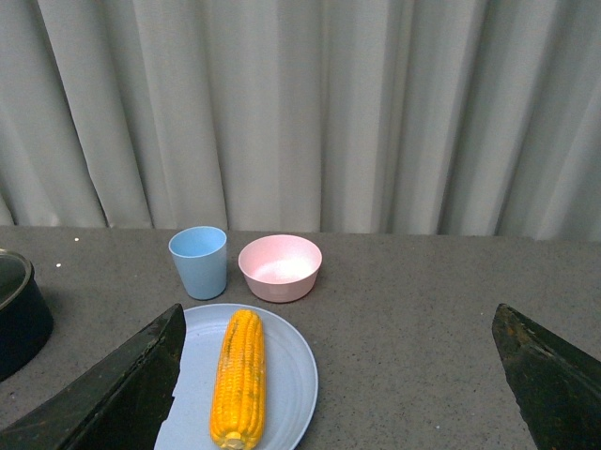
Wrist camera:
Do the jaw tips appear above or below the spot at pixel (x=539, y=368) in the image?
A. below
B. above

B

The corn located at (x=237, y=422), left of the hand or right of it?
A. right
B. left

B

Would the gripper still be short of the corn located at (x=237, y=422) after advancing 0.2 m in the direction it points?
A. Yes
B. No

B

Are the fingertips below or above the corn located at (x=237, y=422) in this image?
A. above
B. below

A

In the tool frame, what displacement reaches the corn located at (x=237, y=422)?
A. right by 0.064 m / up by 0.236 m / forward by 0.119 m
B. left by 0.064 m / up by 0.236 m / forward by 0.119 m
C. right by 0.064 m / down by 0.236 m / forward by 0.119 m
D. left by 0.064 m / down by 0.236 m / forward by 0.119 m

D

